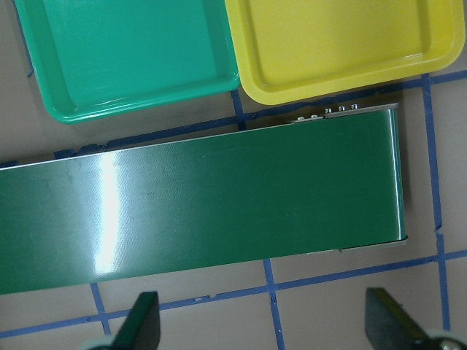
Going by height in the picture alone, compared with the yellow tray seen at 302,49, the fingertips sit lower.
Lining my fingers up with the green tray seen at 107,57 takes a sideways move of 6.8 in to the left.
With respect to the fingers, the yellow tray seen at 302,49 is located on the right.
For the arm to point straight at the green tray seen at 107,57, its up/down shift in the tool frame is 6.8 in up.
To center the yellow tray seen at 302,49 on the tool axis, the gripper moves 2.8 in to the right and 7.2 in up.
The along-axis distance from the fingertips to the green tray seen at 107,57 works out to 11.2 in.
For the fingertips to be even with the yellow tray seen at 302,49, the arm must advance 11.1 in.
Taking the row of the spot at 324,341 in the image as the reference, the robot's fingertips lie above it.
